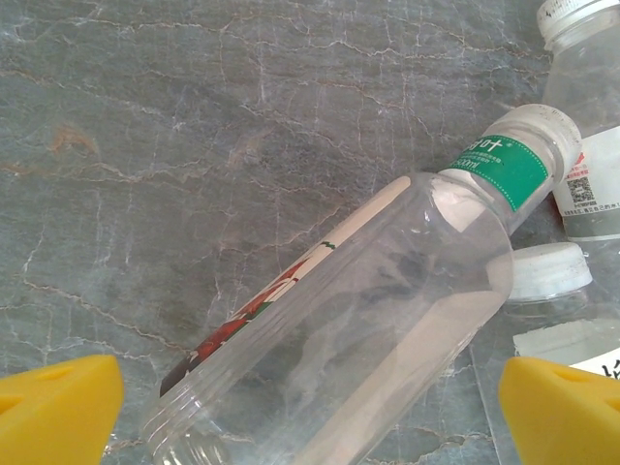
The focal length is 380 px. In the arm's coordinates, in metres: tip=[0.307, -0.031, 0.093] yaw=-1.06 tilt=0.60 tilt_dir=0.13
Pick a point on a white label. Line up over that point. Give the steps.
White label: at (591, 188)
Where the gripper would land: (289, 351)
Gap right in the image ≈ 0.147 m
Gap up in the image ≈ 0.062 m
Image right, in the arm's axes = (cos(yaw), sin(yaw)) = (cos(-1.06), sin(-1.06)) = (0.489, -0.872)
Image up, in the arm's axes = (-sin(yaw), cos(yaw)) = (0.872, 0.489)
Move = gap right · image right + gap up · image up = 0.147 · (0.489, -0.872) + 0.062 · (0.872, 0.489) = (0.126, -0.098) m
New position = tip + move = (0.307, -0.031) + (0.126, -0.098) = (0.433, -0.129) m
Distance to move = √(0.126² + (-0.098)²) = 0.160 m
Lined up before moving (within 0.02 m)? 0.160 ≥ 0.02, so no
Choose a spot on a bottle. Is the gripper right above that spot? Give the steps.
Bottle: at (255, 397)
Where the gripper would land: (289, 351)
Gap right in the image ≈ -0.006 m
Gap up in the image ≈ -0.029 m
Image right, in the arm's axes = (cos(yaw), sin(yaw)) = (cos(-1.06), sin(-1.06)) = (0.489, -0.872)
Image up, in the arm's axes = (-sin(yaw), cos(yaw)) = (0.872, 0.489)
Move = gap right · image right + gap up · image up = -0.006 · (0.489, -0.872) + (-0.029) · (0.872, 0.489) = (-0.028, -0.009) m
New position = tip + move = (0.307, -0.031) + (-0.028, -0.009) = (0.279, -0.040) m
Distance to move = √((-0.028)² + (-0.009)²) = 0.029 m
Lined up (within 0.02 m)? 0.029 ≥ 0.02, so no
